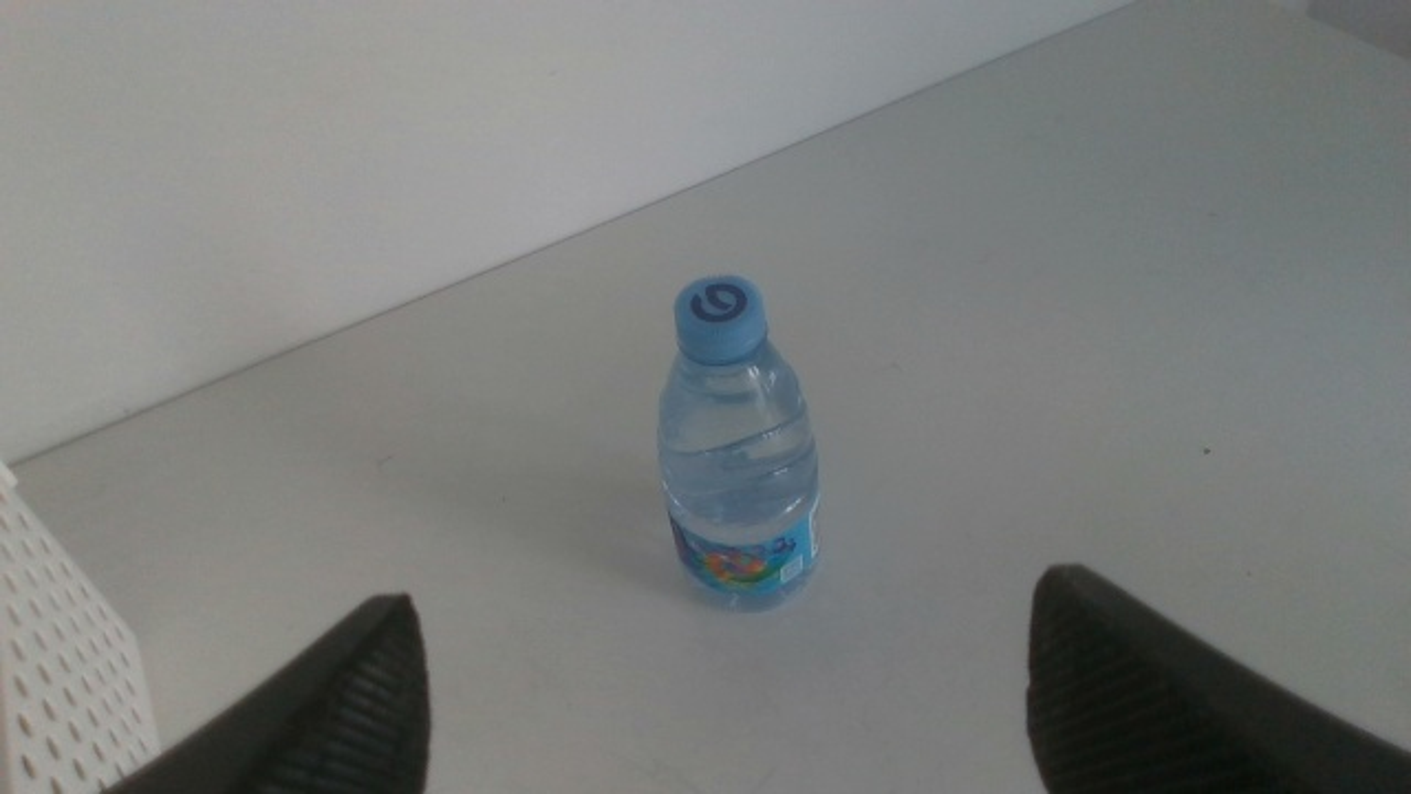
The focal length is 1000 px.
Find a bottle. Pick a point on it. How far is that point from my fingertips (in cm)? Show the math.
Where the fingertips would meet: pixel (739, 656), depth ≈ 11.9 cm
Bottle: pixel (737, 455), depth ≈ 36.9 cm
Forward = object depth - fingertip depth = 36.9 - 11.9 = 25.0 cm
Right of the fingertips ≈ 0.8 cm
Down from the fingertips ≈ -0.9 cm
Straight-line distance = √(forward² + right² + down²) = √(25.0² + 0.8² + (-0.9)²) = 25.0 cm
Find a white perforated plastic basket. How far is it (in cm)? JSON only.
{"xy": [76, 728], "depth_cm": 36.0}
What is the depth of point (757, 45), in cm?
62.6
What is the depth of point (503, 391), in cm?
56.2
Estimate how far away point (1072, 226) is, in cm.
59.5
